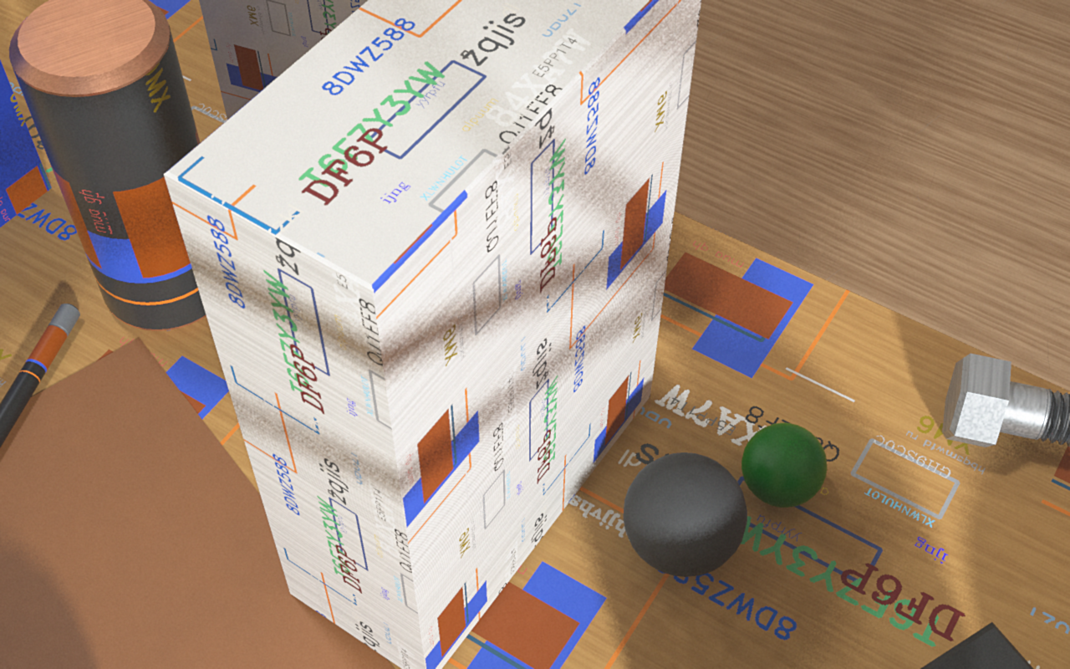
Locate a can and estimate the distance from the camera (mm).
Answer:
[115,145], 460 mm

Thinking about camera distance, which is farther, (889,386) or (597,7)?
(889,386)

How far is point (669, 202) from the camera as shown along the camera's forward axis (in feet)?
1.422

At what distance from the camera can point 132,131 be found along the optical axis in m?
0.459

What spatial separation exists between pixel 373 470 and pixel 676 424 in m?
0.192

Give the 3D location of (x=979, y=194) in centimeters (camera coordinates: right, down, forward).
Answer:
(51.8, -16.3, 158.3)

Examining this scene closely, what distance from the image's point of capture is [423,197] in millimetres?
303

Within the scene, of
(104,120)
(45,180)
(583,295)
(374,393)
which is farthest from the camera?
(45,180)

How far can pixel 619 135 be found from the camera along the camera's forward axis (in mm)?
368

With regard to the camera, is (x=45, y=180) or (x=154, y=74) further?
(x=45, y=180)

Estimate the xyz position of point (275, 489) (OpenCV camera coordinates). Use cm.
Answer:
(-7.8, 4.7, 40.9)

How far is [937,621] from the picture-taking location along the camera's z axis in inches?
18.54

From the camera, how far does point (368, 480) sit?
1.185 ft

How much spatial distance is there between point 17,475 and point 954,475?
34.8 cm

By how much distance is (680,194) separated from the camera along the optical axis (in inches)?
62.21

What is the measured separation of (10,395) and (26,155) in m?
0.114

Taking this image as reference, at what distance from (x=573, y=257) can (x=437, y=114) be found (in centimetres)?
7.8

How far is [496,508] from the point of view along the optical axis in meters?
0.428
